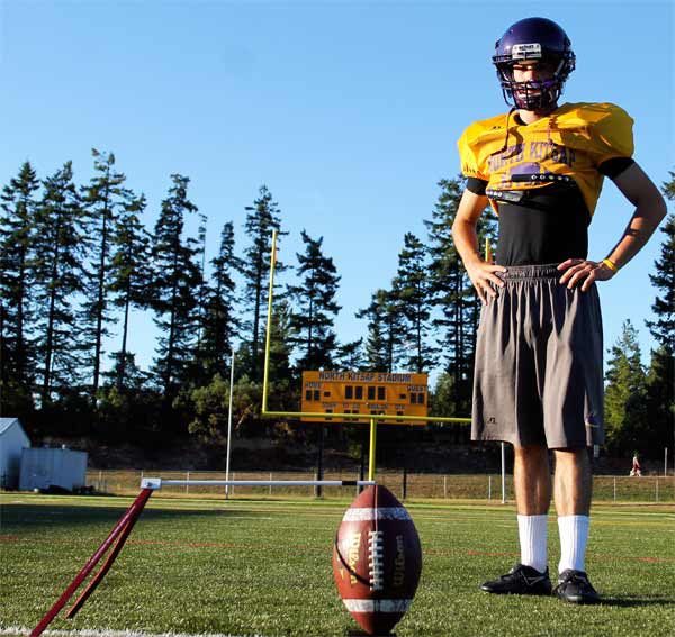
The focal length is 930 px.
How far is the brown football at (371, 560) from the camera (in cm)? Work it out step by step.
Edges: (375, 483), (375, 636)
Physical size ~ 36.7 cm
Size in pixels = 636 - 483 = 153 px
Depth = focal length * physical size / size in pixels = 930 * 36.7 / 153 = 223.1 cm
